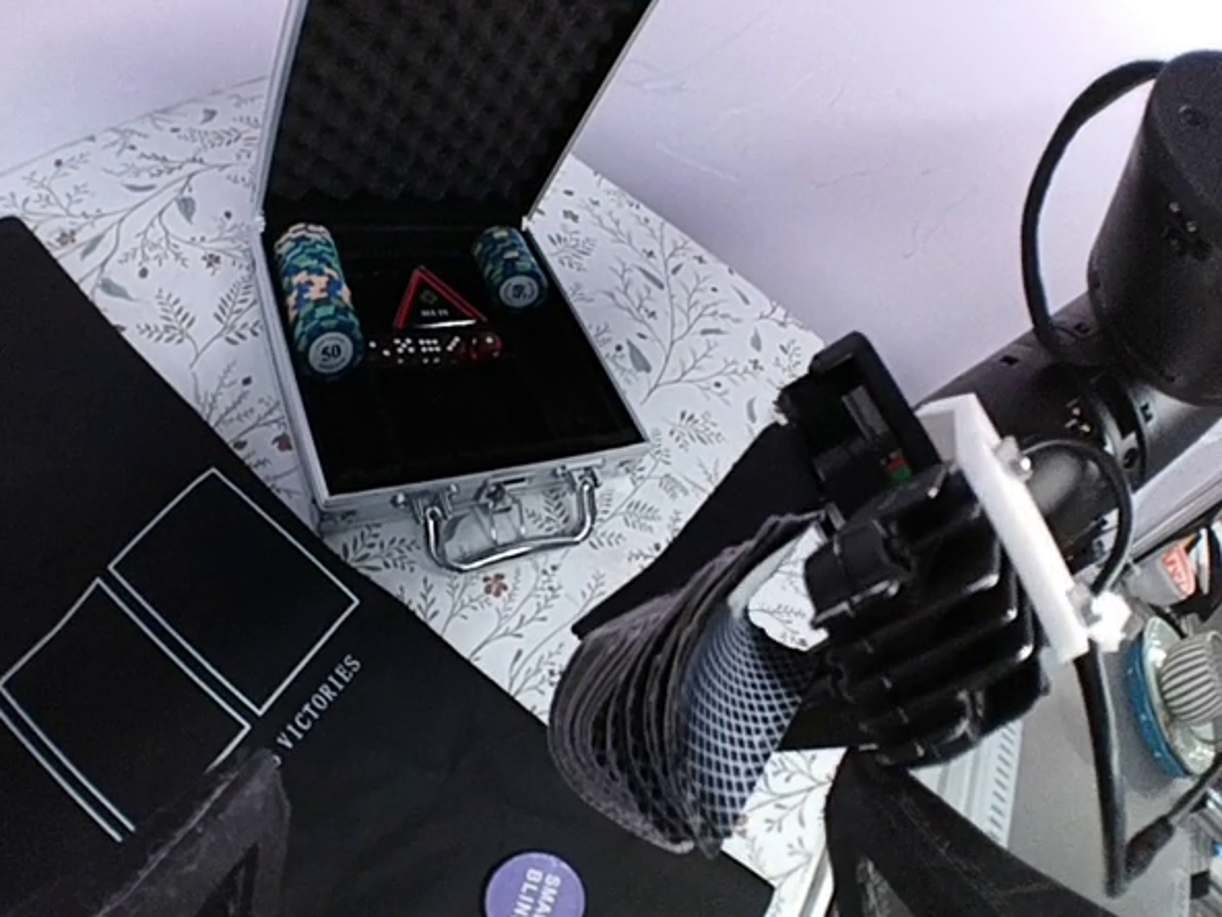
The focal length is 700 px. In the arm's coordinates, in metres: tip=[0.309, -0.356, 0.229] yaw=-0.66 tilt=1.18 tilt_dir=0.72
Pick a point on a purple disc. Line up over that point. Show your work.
Purple disc: at (535, 891)
Going straight down, the gripper lands at: (349, 870)
Error right in the picture ≈ 0.082 m
Error up in the picture ≈ -0.002 m
Picture right, in the arm's axes = (cos(yaw), sin(yaw)) = (cos(-0.66), sin(-0.66)) = (0.790, -0.613)
Picture up, in the arm's axes = (-sin(yaw), cos(yaw)) = (0.613, 0.790)
Move = error right × picture right + error up × picture up = 0.082 × (0.790, -0.613) + (-0.002) × (0.613, 0.790) = (0.064, -0.052) m
New position = tip + move = (0.309, -0.356) + (0.064, -0.052) = (0.373, -0.408) m
Distance to move = √(0.064² + (-0.052)²) = 0.082 m
Lined up before moving (within 0.02 m)? 0.082 ≥ 0.02, so no
